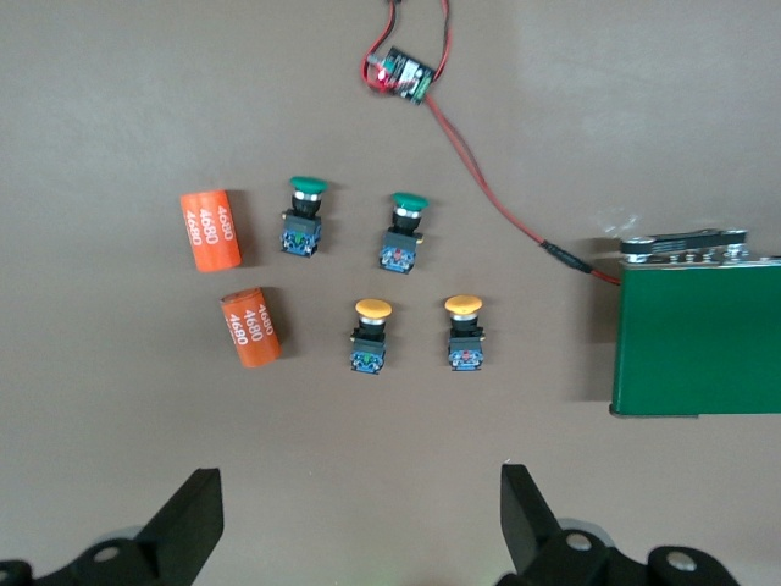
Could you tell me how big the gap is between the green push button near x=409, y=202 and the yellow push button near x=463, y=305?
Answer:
10.0 cm
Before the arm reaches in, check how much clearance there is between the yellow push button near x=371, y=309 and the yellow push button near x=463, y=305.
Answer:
5.8 cm
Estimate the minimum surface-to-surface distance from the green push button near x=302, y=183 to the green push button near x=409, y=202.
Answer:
6.7 cm
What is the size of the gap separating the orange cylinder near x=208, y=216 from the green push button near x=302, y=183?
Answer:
7.3 cm
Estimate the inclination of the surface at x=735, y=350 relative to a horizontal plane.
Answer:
2 deg
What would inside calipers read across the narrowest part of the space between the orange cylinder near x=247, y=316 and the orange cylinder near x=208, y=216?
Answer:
2.8 cm
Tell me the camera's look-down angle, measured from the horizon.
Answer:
73 deg
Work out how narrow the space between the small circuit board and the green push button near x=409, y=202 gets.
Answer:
8.5 cm
